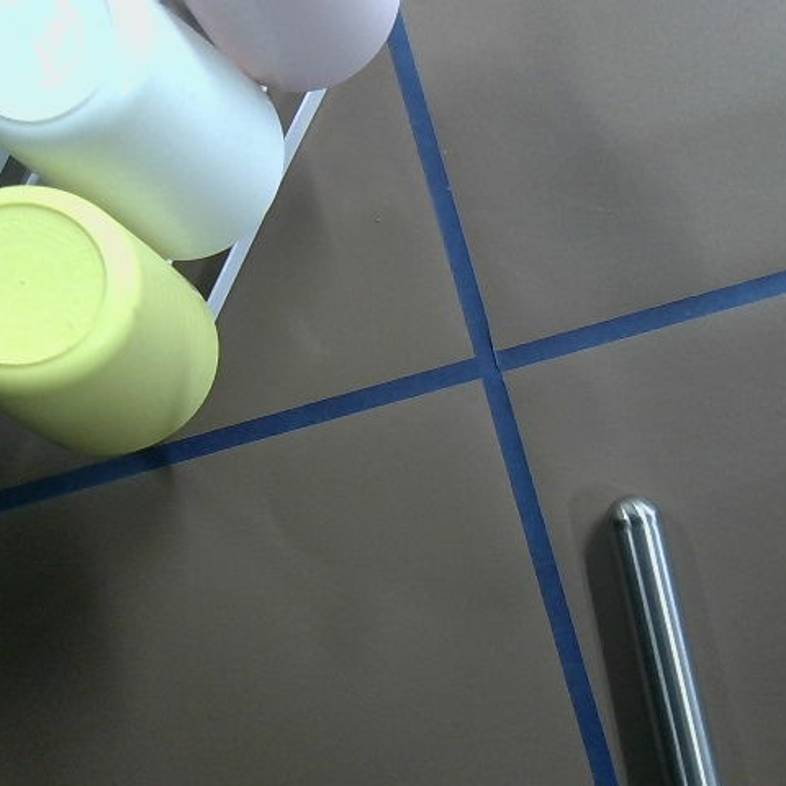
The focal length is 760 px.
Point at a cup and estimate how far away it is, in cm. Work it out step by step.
Pixel: (67, 320)
Endpoints: (3, 409), (127, 232)
Size in the image = √((127 − 3)² + (409 − 232)²) = 216 px
Physical size ≈ 5.8 cm
Depth = focal length × physical size / size in the image = 760 × 5.8 / 216 = 20.4 cm
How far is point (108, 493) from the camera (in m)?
0.352
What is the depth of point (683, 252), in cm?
34.4
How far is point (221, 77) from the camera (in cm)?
23.8
